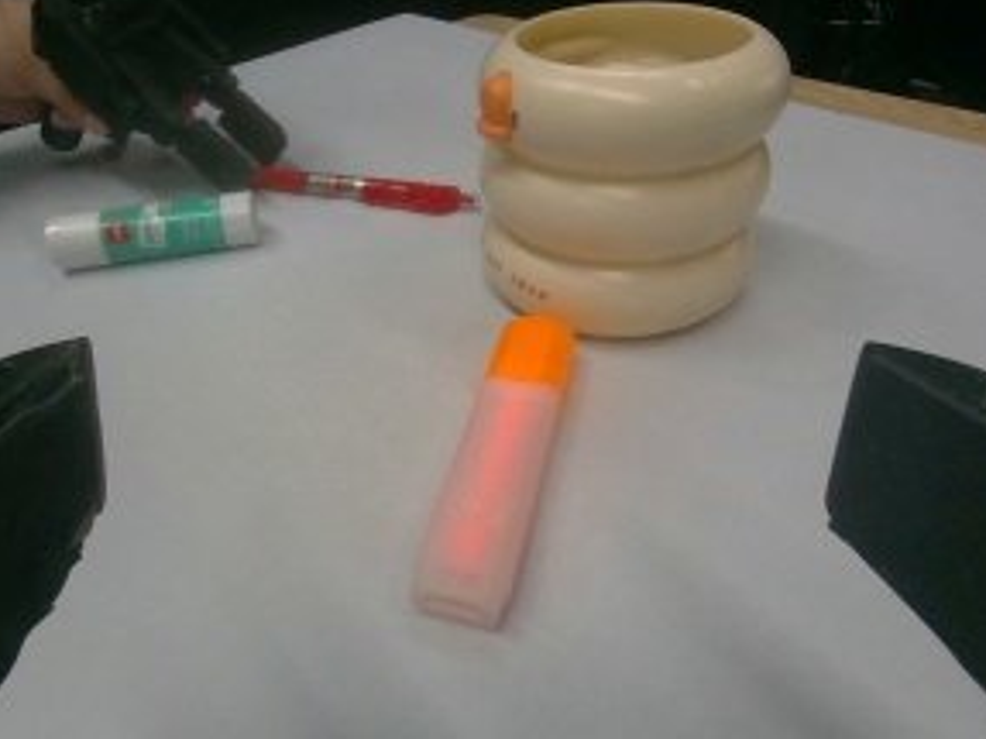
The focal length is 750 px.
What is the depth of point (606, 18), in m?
0.290
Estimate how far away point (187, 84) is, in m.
0.398
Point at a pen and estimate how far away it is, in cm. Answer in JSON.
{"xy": [431, 197], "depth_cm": 36.8}
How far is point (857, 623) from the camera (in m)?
0.179
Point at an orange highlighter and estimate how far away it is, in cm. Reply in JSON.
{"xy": [465, 572], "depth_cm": 18.6}
